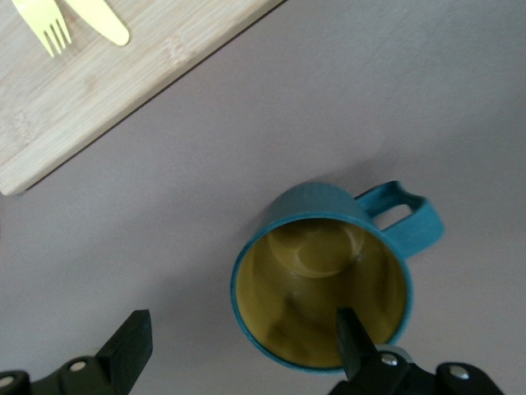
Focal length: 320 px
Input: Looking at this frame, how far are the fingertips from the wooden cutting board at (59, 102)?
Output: 7.6 in
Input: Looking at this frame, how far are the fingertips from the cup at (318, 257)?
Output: 3.1 in
